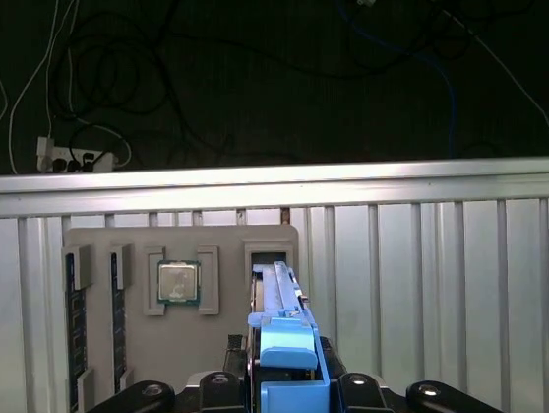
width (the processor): 4 centimeters
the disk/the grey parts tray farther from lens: the grey parts tray
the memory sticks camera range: 33 centimeters
